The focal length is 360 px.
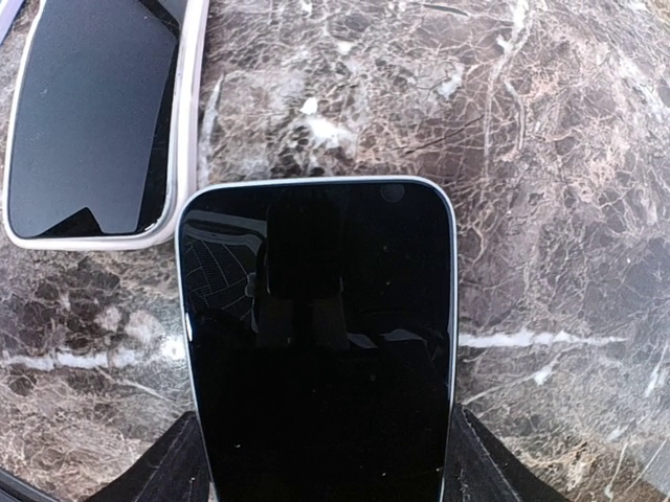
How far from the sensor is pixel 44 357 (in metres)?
0.103

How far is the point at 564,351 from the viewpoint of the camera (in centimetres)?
11.0

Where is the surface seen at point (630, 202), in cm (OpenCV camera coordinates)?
(12.6, -2.0, 11.0)

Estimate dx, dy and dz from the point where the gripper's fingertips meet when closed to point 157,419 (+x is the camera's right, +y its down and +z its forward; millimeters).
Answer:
(-58, 6, 11)

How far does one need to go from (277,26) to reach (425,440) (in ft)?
0.457

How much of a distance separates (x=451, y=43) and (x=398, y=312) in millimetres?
93

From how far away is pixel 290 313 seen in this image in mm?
91

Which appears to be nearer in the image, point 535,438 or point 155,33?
point 155,33

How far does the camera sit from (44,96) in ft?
0.294

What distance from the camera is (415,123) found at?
10.6 centimetres

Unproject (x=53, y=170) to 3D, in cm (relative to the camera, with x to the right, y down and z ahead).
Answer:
(-8.7, -2.6, 9.0)

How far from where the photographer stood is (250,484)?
92 mm

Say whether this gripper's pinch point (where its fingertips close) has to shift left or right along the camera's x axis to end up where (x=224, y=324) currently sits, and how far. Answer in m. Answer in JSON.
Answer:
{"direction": "left", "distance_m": 0.027}

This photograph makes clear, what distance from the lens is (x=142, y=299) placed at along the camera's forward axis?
10.4 cm

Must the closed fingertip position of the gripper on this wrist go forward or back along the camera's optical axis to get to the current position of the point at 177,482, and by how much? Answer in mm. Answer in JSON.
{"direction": "back", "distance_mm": 19}

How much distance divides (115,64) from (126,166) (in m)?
0.036

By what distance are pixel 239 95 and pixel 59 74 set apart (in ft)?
0.221

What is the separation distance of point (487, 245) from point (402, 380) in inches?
2.00

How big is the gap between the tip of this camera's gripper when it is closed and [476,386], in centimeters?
5.4

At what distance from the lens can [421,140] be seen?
106 millimetres

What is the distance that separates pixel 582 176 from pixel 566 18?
0.240 feet

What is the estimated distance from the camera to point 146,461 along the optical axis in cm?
6.4

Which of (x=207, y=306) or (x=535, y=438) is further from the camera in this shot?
(x=535, y=438)

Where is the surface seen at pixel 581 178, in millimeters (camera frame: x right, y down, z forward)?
(96, -27, 109)
